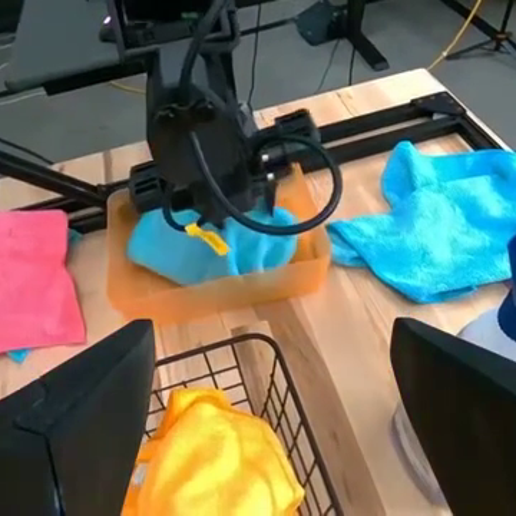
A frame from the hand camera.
how much to nudge the hand left or right for the tray located at (298, 273)

For the tray located at (298, 273): 5.9 cm to the right.

How far must you still advance to be level with the tray located at (298, 273)?

37.8 cm in the pointing direction.

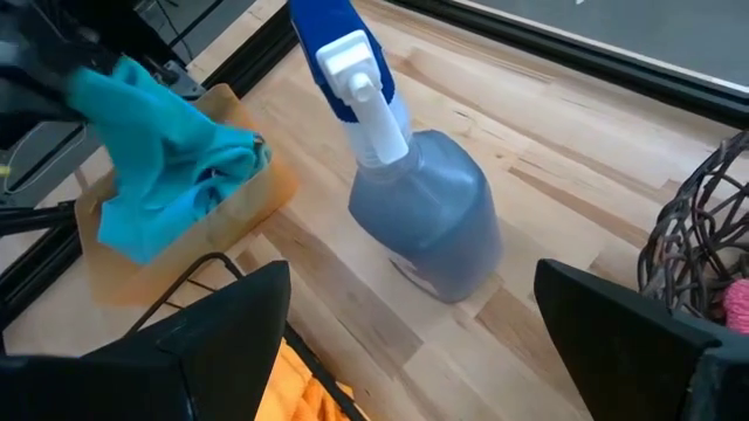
how much to nudge the hand left or right for the tray located at (253, 201)

For the tray located at (253, 201): 15.7 cm to the left.

How far must you still advance to be level with the tray located at (253, 201)?

31.4 cm in the pointing direction.

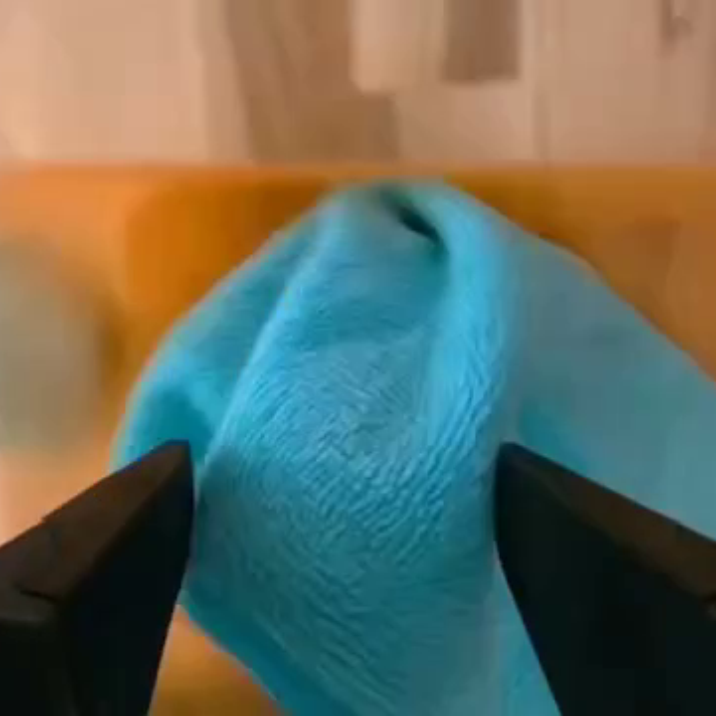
how much to nudge the hand left or right for the teal towel located at (364, 458)

For the teal towel located at (364, 458): 0.2 cm to the right.

